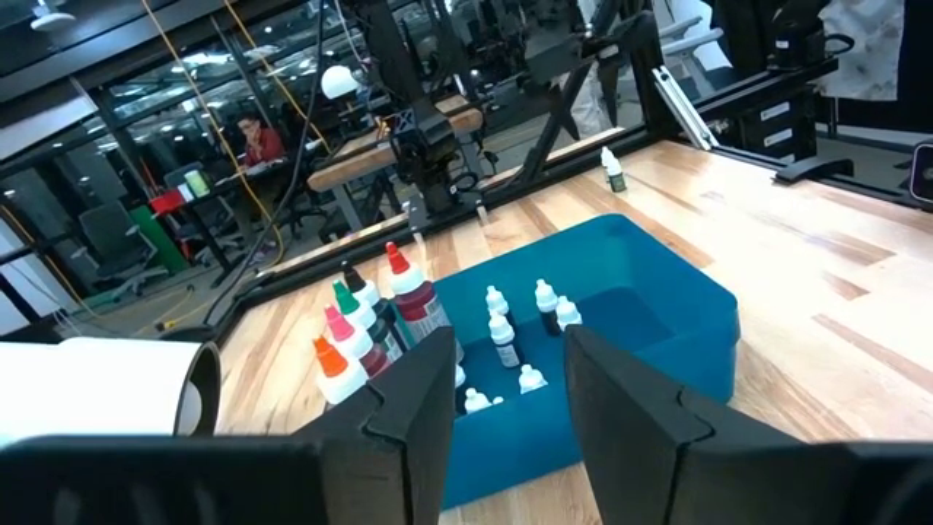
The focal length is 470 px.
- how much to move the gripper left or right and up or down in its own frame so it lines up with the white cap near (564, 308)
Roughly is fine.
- 0.07 meters right; 0.11 meters down
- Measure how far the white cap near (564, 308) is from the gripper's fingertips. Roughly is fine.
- around 0.28 meters
